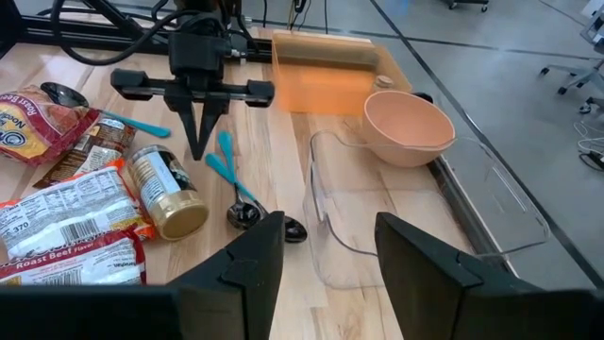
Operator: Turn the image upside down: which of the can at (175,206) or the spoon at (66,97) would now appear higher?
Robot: The can.
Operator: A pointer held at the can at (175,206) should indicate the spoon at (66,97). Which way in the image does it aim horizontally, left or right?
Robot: Left.
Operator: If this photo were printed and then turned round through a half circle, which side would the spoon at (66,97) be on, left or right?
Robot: Right.
